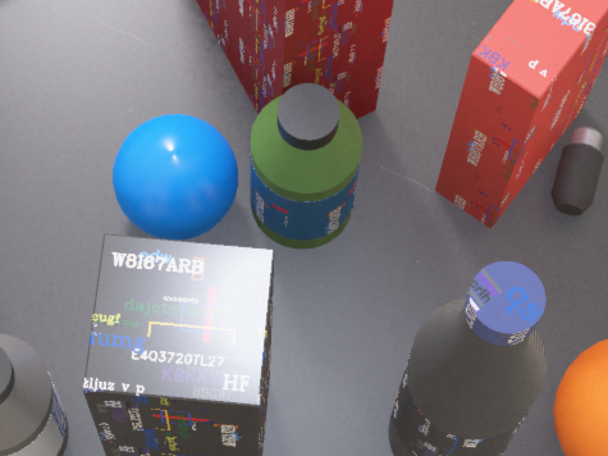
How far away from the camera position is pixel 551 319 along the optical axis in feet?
3.04

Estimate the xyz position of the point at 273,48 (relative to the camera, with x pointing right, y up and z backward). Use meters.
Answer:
(-0.015, 0.089, -0.849)

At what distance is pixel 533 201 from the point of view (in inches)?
37.33

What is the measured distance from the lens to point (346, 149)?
854 mm

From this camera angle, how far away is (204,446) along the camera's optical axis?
2.512 feet

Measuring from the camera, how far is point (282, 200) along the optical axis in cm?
87.3

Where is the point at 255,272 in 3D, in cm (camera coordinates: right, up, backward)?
(-2.0, -1.8, -70.9)

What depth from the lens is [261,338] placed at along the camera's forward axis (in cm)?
70.0

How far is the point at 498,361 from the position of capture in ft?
2.35

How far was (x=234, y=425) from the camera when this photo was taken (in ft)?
2.38

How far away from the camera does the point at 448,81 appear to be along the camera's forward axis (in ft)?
3.19

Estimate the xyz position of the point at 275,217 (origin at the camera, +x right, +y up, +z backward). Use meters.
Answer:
(-0.015, 0.006, -0.900)
